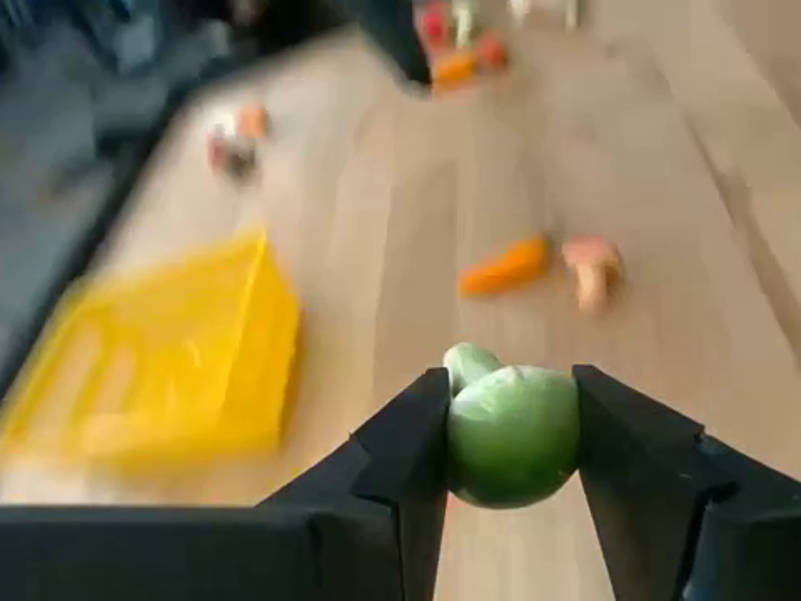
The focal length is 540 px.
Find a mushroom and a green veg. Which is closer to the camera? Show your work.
Mushroom: at (593, 264), depth ≈ 25.2 cm
Green veg: at (509, 436), depth ≈ 9.1 cm
Compare the depths: 9.1 < 25.2
Closer: green veg
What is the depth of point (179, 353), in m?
0.35
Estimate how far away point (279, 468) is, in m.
0.27
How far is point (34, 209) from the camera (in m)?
2.75
